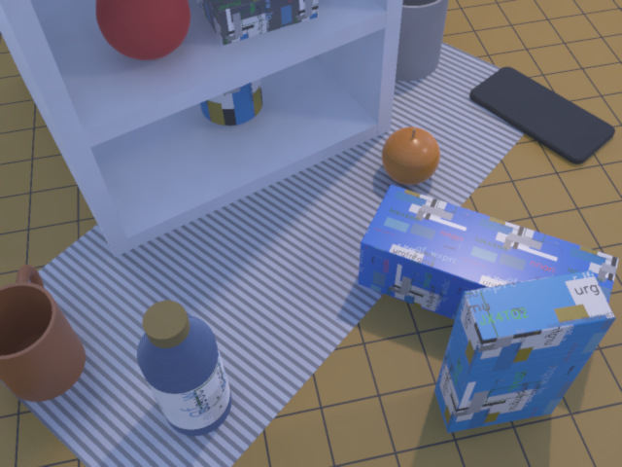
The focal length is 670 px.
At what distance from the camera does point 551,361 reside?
0.464m

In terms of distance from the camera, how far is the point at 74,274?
2.122 ft

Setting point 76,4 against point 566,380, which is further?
point 76,4

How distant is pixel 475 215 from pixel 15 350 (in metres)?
0.424

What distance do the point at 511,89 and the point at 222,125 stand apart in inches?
13.21

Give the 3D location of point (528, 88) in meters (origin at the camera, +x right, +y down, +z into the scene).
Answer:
(0.251, -0.168, 0.777)

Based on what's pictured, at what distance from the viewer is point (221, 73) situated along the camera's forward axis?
1.882ft

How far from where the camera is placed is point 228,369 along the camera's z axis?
0.583 meters

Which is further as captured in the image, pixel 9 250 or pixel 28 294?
pixel 9 250

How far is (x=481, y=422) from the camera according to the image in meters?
0.539

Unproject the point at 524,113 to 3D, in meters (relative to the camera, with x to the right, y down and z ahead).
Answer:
(0.239, -0.134, 0.752)

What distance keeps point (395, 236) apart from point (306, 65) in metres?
0.305

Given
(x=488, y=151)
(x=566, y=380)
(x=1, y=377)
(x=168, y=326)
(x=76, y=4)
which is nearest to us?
(x=168, y=326)

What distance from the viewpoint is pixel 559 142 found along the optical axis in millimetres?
724

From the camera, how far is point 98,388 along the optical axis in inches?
22.66

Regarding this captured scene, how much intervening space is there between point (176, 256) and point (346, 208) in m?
0.177

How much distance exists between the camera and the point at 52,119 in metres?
0.512

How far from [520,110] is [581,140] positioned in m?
0.075

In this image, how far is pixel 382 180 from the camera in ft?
2.326

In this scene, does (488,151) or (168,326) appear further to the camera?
(488,151)

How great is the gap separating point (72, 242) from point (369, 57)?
353 millimetres

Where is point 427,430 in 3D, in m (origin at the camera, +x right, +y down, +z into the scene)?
(0.094, 0.160, 0.547)

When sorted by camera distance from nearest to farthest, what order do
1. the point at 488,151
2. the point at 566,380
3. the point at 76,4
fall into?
the point at 566,380 → the point at 76,4 → the point at 488,151
